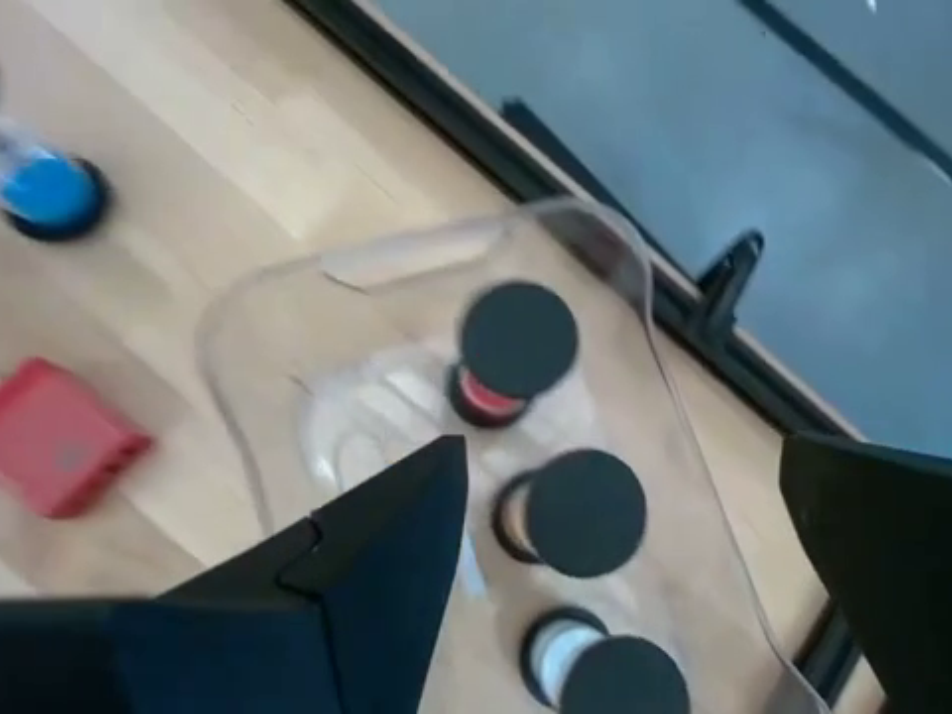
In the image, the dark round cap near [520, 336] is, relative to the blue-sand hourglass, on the right.
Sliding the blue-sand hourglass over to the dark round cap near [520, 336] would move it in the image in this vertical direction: down.
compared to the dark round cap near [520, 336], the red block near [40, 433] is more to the left in this shot.
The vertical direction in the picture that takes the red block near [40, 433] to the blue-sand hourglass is up.
